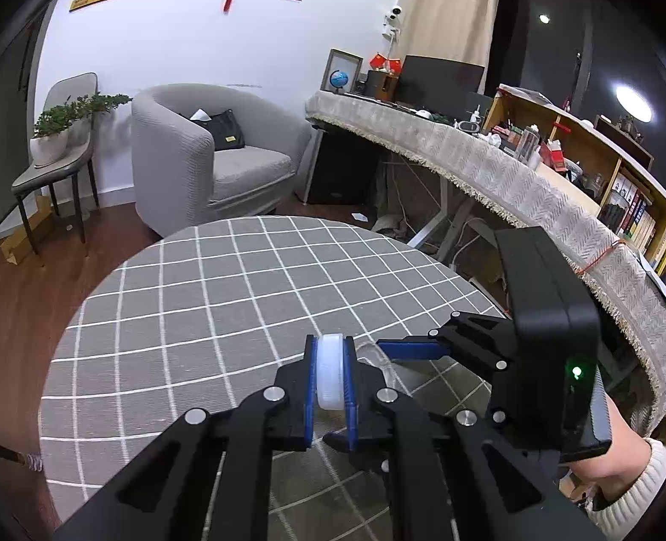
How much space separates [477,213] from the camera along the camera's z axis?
99.5 cm

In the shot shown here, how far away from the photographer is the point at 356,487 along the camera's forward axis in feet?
0.387

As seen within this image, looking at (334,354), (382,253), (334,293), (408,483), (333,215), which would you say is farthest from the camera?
(333,215)

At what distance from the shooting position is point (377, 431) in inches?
2.56

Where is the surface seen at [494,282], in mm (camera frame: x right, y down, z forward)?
(727, 48, 1013)

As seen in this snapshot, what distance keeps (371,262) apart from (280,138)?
1027 mm

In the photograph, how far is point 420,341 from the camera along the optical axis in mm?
179

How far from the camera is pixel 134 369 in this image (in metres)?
0.134

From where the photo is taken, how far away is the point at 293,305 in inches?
8.84

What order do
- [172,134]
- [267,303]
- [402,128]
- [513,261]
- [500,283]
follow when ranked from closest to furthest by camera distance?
[513,261]
[267,303]
[172,134]
[402,128]
[500,283]

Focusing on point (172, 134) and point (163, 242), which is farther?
point (172, 134)

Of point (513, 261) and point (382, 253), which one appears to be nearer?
point (513, 261)

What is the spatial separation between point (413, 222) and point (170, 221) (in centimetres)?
125.4

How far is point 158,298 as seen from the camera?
0.186 metres

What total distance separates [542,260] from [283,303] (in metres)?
0.196

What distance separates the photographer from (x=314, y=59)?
3.889ft

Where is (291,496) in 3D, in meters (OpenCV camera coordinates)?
(-0.023, 0.129, 0.106)

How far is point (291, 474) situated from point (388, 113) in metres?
1.186

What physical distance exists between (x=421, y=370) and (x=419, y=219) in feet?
4.442

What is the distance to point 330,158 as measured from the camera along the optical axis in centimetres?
143.6

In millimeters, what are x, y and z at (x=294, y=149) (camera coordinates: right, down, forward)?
(-173, -553, 1095)

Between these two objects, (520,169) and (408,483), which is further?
(520,169)

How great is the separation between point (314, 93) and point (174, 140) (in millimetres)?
1113
